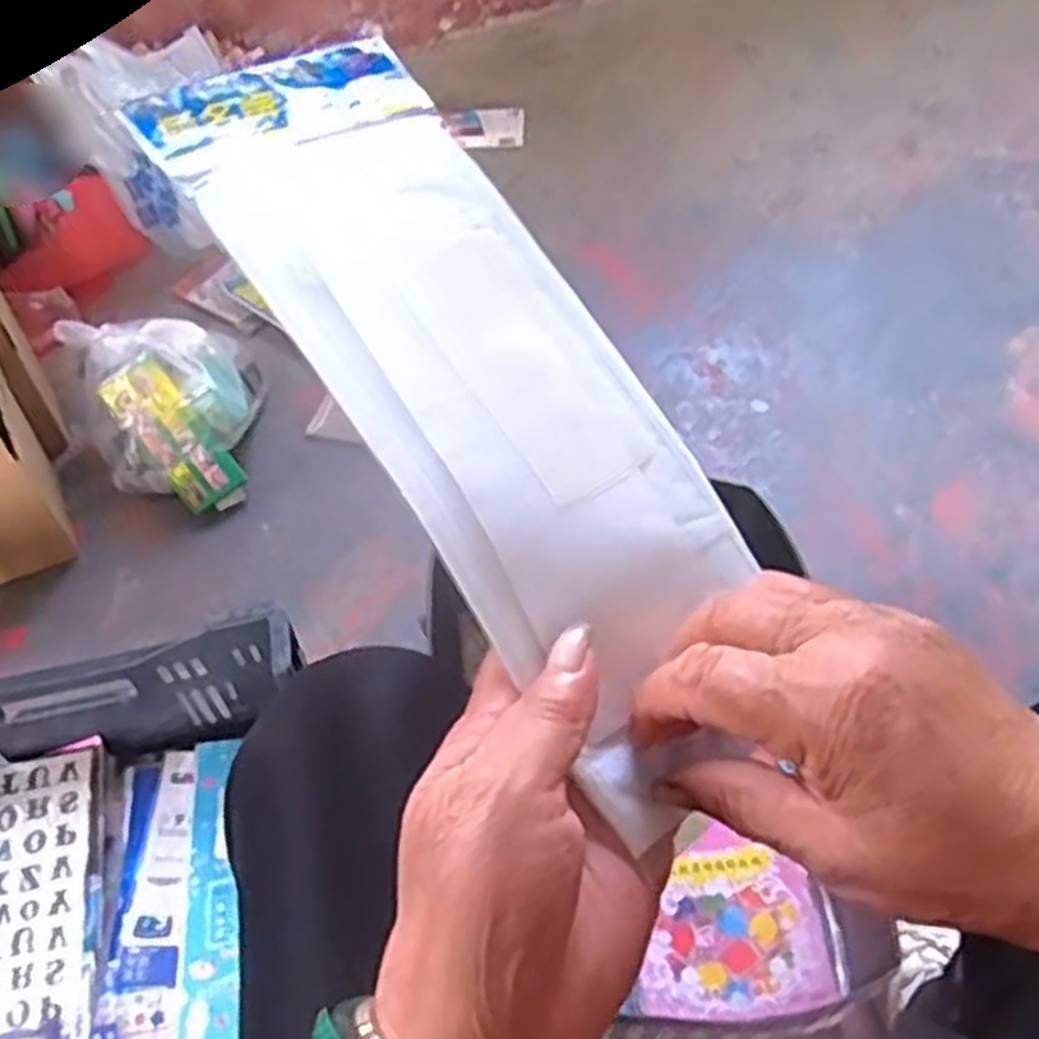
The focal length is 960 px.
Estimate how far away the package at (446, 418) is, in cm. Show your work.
Edge pixels: (260, 62), (735, 754)
Real size ≈ 27.6 cm
Size in the image = sqrt((735 - 260)^2 + (754 - 62)^2) = 839 px
Distance from the camera = focal length * real size / size in the image = 960 * 27.6 / 839 = 31.6 cm
